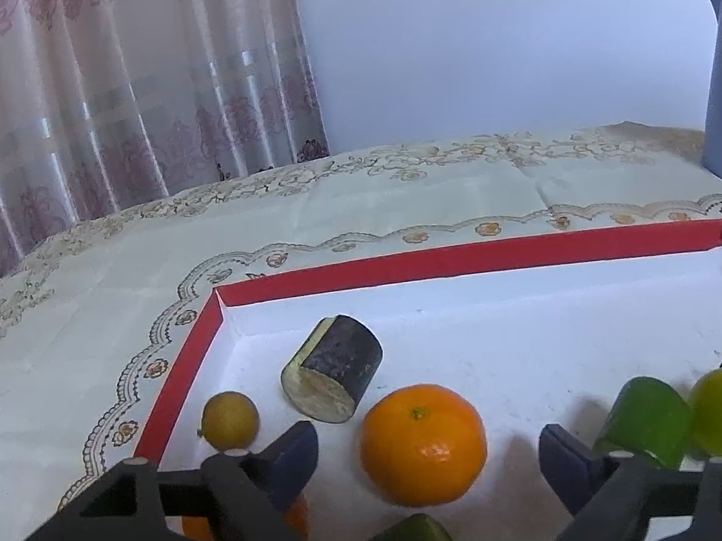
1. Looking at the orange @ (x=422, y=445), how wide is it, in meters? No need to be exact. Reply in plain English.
The span of the orange @ (x=422, y=445) from edge to edge is 0.04 meters.
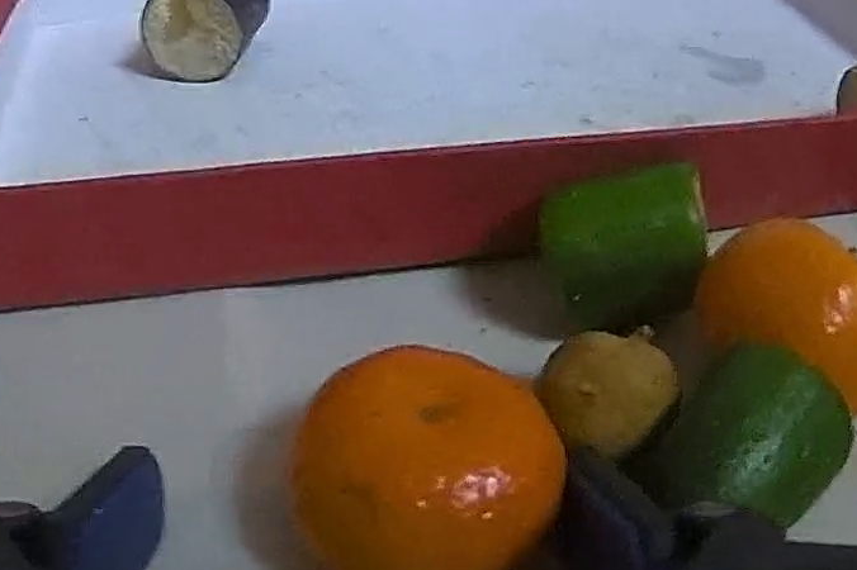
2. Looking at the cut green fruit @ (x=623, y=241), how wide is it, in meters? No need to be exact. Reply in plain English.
The span of the cut green fruit @ (x=623, y=241) from edge to edge is 0.03 meters.
